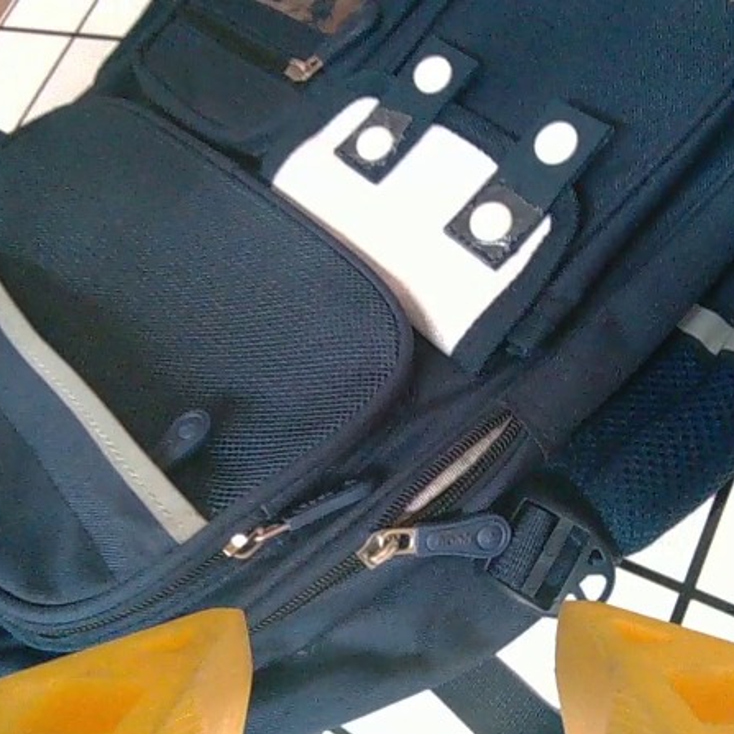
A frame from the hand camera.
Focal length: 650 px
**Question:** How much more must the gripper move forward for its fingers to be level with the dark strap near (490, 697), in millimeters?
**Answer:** About 88 mm, forward only.

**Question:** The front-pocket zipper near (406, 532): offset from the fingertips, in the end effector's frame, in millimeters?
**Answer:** It's 4 mm right, 46 mm down and 84 mm forward.

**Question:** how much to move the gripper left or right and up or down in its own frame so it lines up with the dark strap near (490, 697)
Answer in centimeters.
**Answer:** The in-plane displacement from the gripper axis to the dark strap near (490, 697) amounts to 3.4 cm right and 12.1 cm down.

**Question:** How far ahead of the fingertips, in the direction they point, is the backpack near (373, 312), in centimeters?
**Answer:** I'd say 13.8 cm.

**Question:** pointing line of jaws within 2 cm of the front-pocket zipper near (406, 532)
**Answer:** No.

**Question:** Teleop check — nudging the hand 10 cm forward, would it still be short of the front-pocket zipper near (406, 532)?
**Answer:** No.

